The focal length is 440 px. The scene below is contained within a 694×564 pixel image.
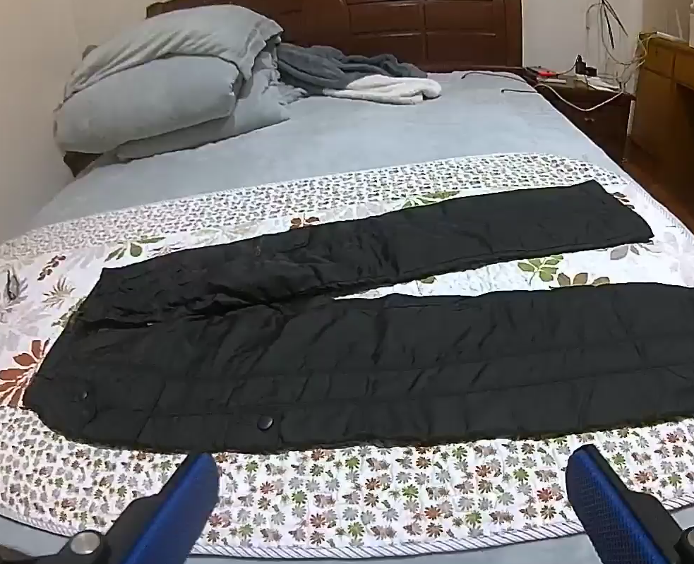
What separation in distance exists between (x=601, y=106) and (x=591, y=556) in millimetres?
1961

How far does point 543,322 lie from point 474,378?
0.398ft

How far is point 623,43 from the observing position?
1.722 metres

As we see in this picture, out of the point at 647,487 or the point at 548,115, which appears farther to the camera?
the point at 548,115

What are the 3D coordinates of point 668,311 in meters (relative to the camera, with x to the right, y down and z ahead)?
(0.401, 0.028, 0.437)

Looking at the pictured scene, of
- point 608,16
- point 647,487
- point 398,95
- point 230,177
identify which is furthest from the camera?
point 608,16

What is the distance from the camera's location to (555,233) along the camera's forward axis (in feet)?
2.046

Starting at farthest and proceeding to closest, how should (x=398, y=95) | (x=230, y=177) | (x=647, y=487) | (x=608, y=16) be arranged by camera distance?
(x=608, y=16) → (x=398, y=95) → (x=230, y=177) → (x=647, y=487)

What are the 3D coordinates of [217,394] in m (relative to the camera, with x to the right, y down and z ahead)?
(-0.148, 0.124, 0.465)

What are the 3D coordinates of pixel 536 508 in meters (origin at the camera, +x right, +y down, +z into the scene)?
(0.159, 0.191, 0.307)

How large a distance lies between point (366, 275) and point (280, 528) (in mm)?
358

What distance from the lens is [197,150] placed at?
130.3 cm

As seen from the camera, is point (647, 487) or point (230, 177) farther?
point (230, 177)

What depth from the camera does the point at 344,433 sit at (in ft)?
1.315

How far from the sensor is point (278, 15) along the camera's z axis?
178.9 centimetres

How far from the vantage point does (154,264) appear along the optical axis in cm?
76.0

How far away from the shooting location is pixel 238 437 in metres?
0.415

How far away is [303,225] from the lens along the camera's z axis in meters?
0.808

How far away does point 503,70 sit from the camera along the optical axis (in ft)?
5.846

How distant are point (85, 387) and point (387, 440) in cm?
40.9

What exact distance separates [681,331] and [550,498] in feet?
0.905

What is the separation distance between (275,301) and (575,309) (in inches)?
15.54

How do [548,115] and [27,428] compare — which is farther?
[548,115]
